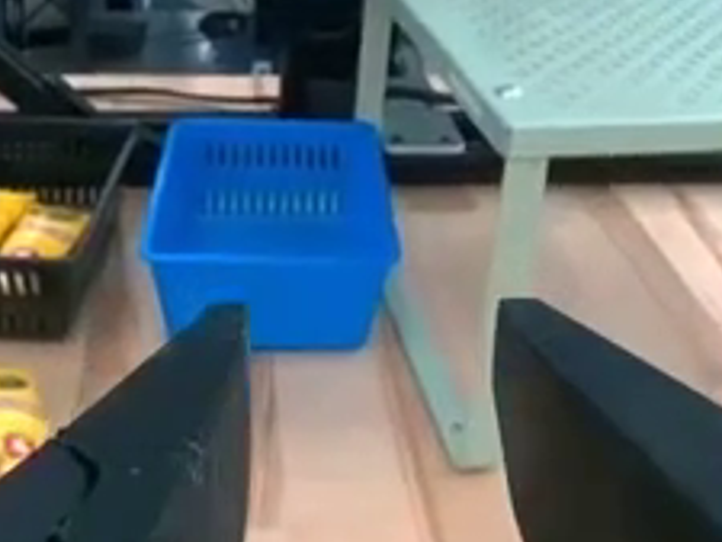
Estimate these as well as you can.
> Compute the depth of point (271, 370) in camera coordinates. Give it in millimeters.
About 475mm
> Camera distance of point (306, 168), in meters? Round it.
About 0.58m
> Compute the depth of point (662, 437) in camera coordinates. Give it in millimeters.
About 78mm
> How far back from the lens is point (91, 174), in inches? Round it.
About 23in
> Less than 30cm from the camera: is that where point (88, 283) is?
No
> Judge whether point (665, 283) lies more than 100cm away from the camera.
No
